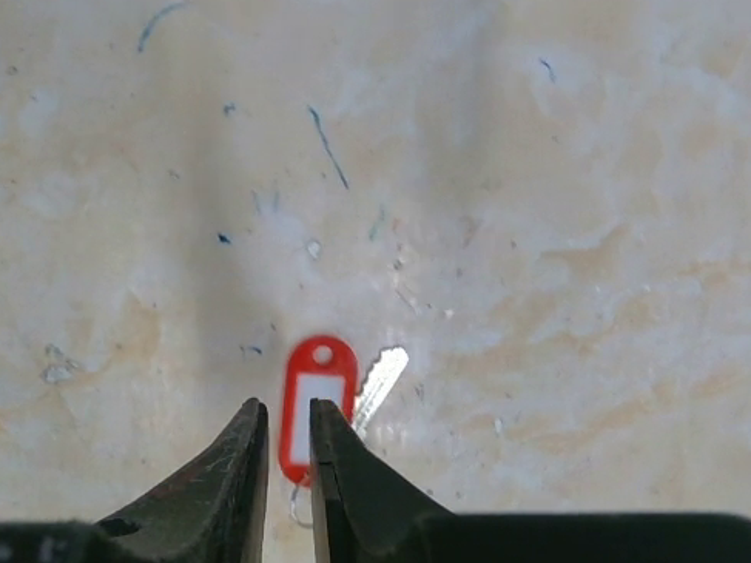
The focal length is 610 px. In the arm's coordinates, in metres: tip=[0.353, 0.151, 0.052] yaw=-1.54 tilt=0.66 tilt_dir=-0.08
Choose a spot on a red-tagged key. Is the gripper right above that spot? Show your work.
Red-tagged key: at (323, 369)
Going straight down, the gripper lands at: (282, 368)
Offset right in the picture: about 0.012 m
Offset up in the picture: about -0.001 m
Picture right, in the arm's axes = (cos(yaw), sin(yaw)) = (cos(-1.54), sin(-1.54)) = (0.031, -1.000)
Picture up, in the arm's axes = (-sin(yaw), cos(yaw)) = (1.000, 0.031)
Move = offset right * picture right + offset up * picture up = 0.012 * (0.031, -1.000) + (-0.001) * (1.000, 0.031) = (-0.001, -0.012) m
Goal = tip + move = (0.353, 0.151) + (-0.001, -0.012) = (0.352, 0.139) m
Length of the move = sqrt((-0.001)^2 + (-0.012)^2) = 0.012 m
Lined up (within 0.02 m)? 0.012 < 0.02, so yes
